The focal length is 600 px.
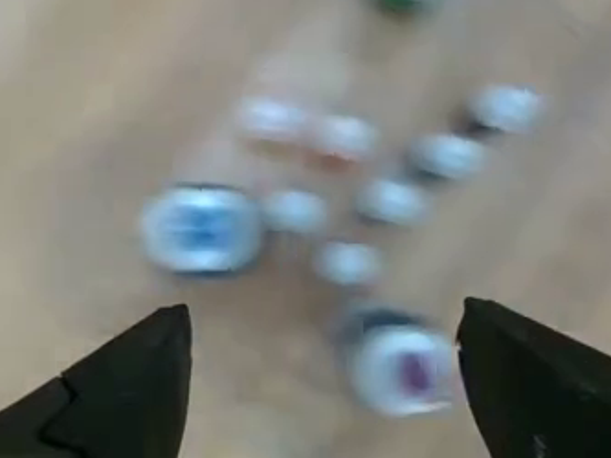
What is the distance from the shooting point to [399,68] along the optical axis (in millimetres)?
306

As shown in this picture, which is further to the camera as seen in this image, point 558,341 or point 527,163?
point 527,163

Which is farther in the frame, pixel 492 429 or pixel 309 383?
pixel 309 383

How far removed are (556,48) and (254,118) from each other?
163 mm

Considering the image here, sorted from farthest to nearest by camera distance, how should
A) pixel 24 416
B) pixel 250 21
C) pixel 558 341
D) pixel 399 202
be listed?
1. pixel 250 21
2. pixel 399 202
3. pixel 558 341
4. pixel 24 416

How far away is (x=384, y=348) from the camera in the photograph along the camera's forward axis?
0.713ft

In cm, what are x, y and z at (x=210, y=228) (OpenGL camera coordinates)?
(-3.4, 0.0, -20.9)

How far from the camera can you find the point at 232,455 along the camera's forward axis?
12.01 inches

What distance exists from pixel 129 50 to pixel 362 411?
219 mm

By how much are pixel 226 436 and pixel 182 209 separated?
0.484ft

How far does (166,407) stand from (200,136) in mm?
225

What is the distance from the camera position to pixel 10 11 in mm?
284

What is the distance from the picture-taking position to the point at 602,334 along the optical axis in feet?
1.04

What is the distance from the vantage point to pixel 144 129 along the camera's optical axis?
0.29 meters

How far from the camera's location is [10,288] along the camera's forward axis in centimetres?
28.9

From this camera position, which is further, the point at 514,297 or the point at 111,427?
the point at 514,297

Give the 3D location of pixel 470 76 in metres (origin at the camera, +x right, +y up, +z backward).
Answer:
(0.085, 0.079, -0.311)

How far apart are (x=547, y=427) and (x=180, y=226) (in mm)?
153

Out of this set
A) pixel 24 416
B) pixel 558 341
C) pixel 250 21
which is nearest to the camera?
pixel 24 416

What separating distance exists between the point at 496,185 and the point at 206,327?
16.5cm

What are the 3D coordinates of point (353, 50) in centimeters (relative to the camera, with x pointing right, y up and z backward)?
(2.4, 9.2, -30.4)

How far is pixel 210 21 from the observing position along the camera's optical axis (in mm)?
296

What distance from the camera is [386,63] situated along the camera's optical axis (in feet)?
1.00
